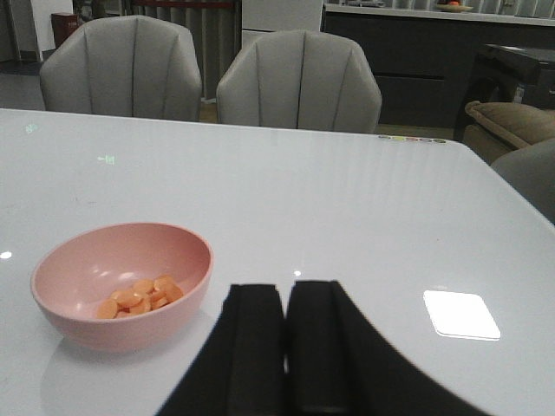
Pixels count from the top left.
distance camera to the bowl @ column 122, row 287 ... 381 mm
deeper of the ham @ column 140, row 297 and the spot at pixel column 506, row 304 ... the spot at pixel column 506, row 304
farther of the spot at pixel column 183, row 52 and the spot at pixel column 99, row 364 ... the spot at pixel column 183, row 52
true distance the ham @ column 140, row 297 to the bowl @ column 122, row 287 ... 29 mm
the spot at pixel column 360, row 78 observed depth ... 1210 mm
